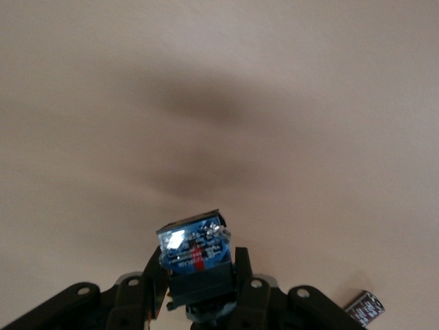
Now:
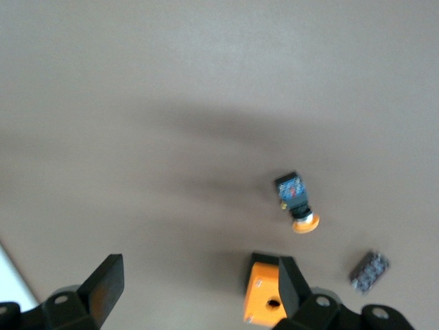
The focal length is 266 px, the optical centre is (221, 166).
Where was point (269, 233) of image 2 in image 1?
[259, 267]
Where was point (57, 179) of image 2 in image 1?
out of view
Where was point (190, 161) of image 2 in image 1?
[176, 183]
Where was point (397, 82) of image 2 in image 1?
[429, 118]
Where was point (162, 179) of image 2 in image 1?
[139, 201]
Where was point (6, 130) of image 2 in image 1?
out of view
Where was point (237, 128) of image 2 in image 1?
[238, 150]
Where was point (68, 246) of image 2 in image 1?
[13, 268]
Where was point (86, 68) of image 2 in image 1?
[43, 51]
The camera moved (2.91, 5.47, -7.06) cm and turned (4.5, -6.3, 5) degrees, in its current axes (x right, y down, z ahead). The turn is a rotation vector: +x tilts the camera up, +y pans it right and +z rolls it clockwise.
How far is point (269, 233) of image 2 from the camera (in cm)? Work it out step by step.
In image 1: (259, 267)
Lens distortion: small
Without the rotation = (259, 267) rotated by (-4.5, 6.3, -5) degrees = (301, 289)
Disparity in y = 289 - 233 = 56 px
Pixels from centre = 289 - 166 = 123 px
Depth = (focal length · move down - pixels from centre · move ahead) / disparity = (266 · 5.47 - 123 · (-7.06)) / 56 = (1455.02 - (-868.38)) / 56 = 2323.4 / 56 = 41.5 cm
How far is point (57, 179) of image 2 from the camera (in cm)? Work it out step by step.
In image 1: out of view, so can't triangulate
Depth ≈ 40.8 cm
